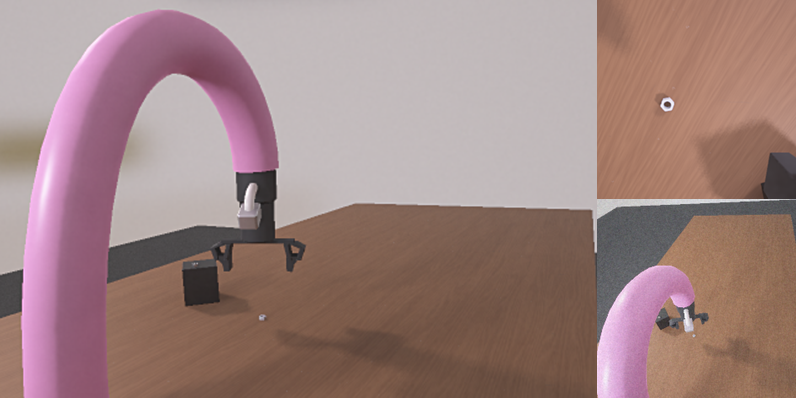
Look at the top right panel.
How far should I advance the hand so its fingertips are level with the nut at (667, 108)?
(1) 3.0 inches (2) 1.4 inches (3) 0.6 inches
1
Where does the nut at (667, 108) sit laterally compared with the fingertips?
left by 0.2 inches
